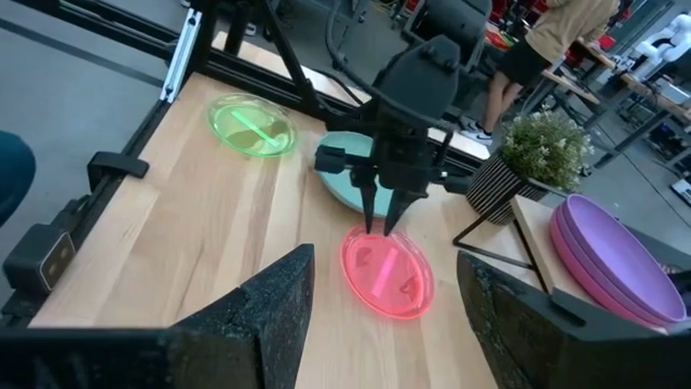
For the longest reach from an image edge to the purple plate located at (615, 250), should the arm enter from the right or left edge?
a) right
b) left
b
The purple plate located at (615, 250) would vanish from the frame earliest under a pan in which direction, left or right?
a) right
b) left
b
